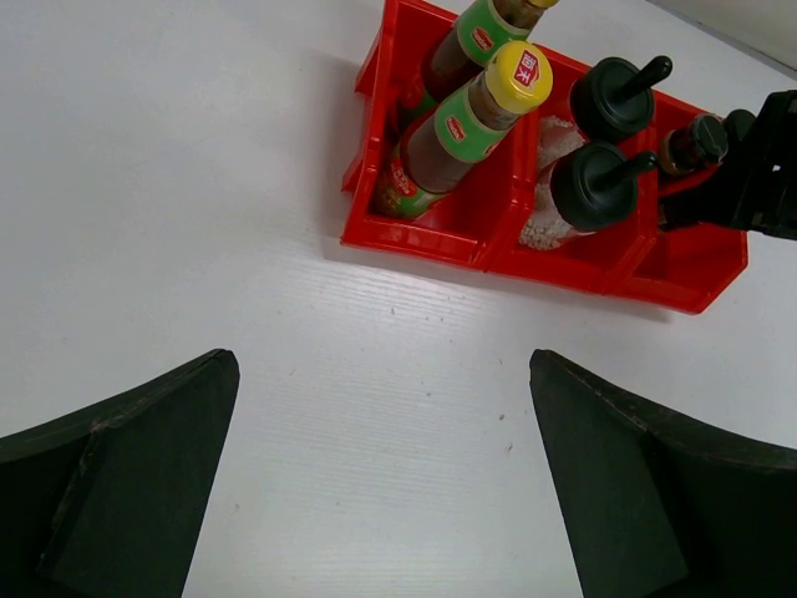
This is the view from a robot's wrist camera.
To pick up the black knobbed lid located at (613, 96), how wide is it across?
Answer:
2.4 inches
Looking at this photo, what's the depth of the black knobbed lid located at (613, 96)?
Answer:
14.2 inches
Compute the depth of the red tray located at (679, 270) in camera coordinates.
Answer:
19.2 inches
